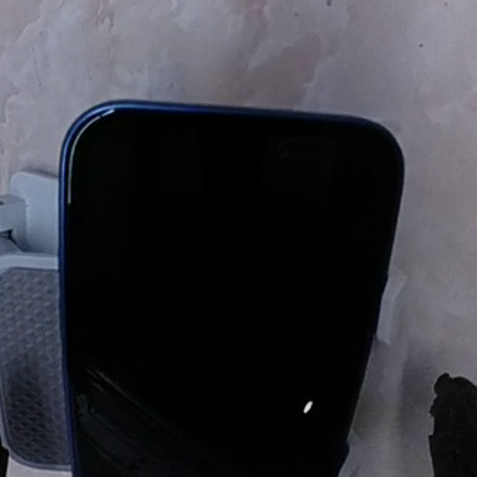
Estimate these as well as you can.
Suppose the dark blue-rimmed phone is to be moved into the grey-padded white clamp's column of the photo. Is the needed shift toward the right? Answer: no
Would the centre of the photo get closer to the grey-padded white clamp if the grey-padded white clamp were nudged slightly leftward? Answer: no
